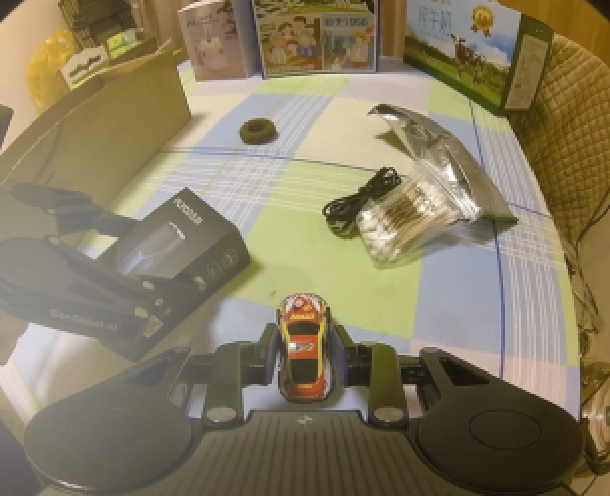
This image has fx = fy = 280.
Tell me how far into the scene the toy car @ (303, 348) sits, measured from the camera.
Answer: Around 0.132 m
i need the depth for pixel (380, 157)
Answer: Around 0.297 m
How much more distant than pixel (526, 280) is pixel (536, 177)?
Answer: Around 0.328 m
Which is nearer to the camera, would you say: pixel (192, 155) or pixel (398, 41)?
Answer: Pixel (192, 155)
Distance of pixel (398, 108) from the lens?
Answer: Around 0.268 m
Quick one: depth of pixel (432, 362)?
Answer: Around 0.079 m
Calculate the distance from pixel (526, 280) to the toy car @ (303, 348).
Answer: Around 0.209 m
